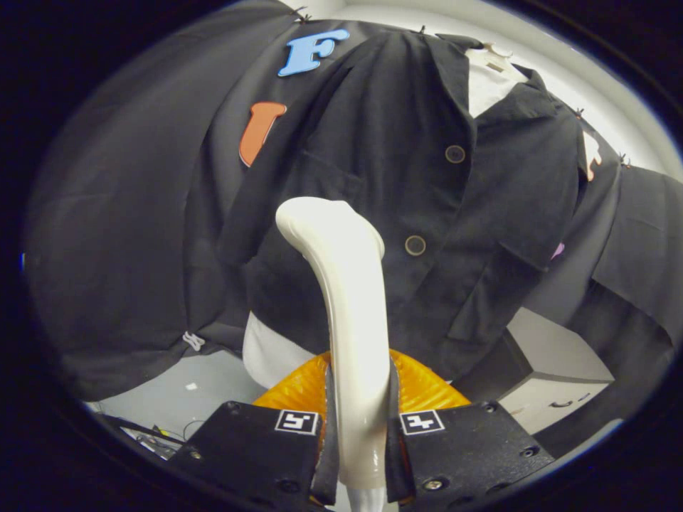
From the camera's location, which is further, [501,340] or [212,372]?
[212,372]

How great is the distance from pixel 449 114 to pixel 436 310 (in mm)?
249

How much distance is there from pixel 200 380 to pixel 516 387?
1.212 metres

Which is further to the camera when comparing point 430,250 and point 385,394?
point 430,250

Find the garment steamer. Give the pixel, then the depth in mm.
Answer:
[348, 299], 112 mm

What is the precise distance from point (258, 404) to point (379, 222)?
200 mm

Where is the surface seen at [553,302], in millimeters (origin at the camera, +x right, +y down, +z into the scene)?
(990, 255, 705)

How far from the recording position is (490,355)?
0.277 meters

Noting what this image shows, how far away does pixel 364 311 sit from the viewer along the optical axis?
11.0cm

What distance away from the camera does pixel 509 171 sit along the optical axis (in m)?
0.187

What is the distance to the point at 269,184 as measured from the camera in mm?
229

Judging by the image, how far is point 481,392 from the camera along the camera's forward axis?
9.44 inches

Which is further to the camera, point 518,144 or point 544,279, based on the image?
point 544,279

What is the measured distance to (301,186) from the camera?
0.740 feet

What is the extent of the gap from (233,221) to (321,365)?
206 millimetres

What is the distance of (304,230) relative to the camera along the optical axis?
0.124 meters

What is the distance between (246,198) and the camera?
230mm

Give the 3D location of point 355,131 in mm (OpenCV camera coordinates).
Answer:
(11, -146, 202)
